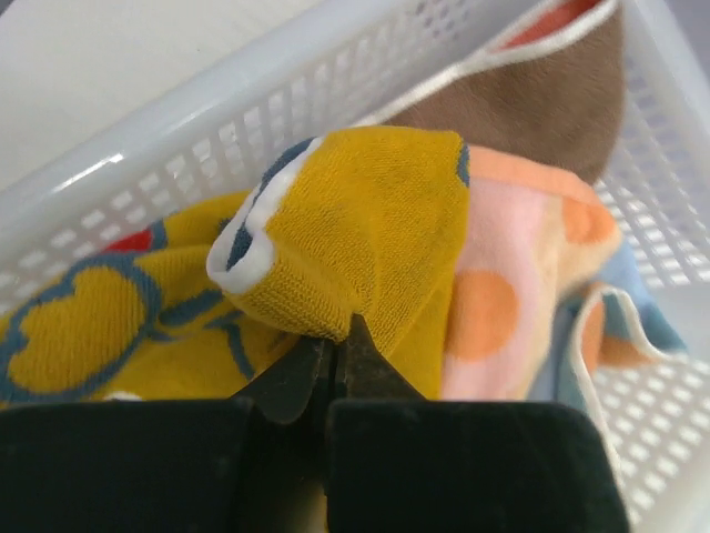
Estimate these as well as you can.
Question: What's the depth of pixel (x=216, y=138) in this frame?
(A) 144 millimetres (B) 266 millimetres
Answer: A

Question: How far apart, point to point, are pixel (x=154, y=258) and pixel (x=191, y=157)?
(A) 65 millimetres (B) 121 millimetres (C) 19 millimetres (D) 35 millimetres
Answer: D

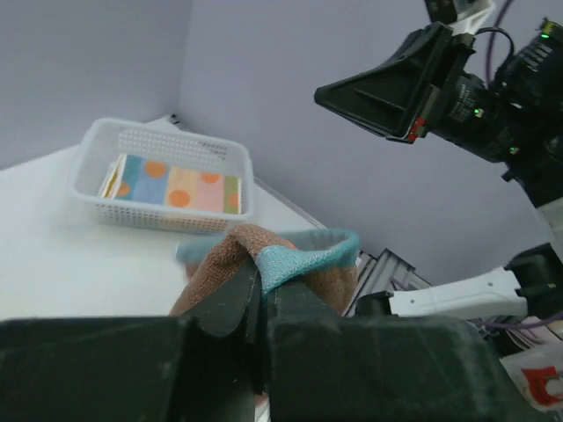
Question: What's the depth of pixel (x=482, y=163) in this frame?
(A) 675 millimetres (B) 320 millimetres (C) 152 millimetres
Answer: A

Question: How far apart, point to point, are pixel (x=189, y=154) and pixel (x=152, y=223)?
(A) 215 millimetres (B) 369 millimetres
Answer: A

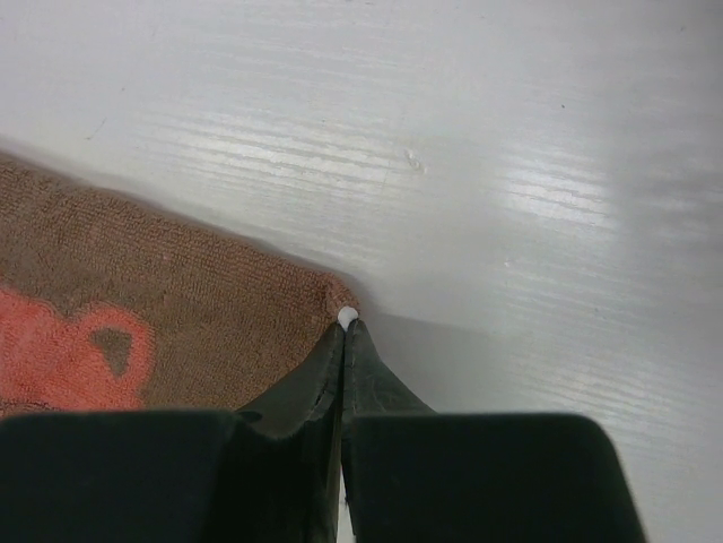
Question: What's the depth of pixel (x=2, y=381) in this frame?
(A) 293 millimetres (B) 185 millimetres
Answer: B

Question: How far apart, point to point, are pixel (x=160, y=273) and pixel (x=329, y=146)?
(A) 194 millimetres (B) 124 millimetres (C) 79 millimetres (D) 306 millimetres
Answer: C

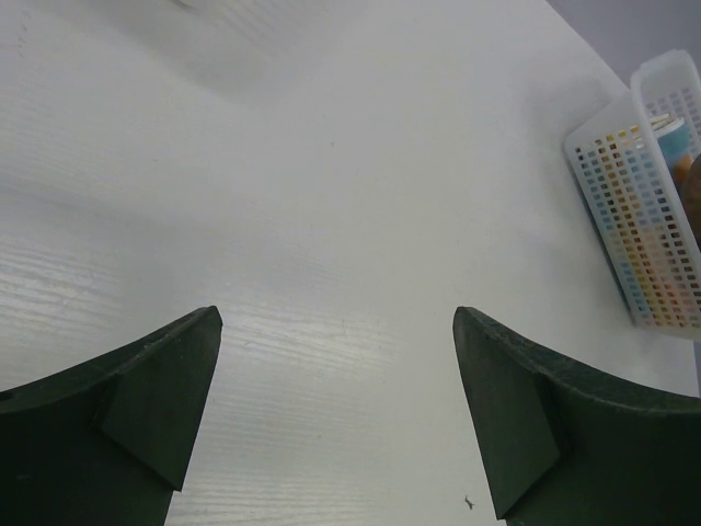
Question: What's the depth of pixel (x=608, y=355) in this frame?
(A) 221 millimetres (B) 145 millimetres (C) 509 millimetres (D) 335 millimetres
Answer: C

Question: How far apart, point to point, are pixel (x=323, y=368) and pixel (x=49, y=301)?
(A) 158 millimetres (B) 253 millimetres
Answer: A

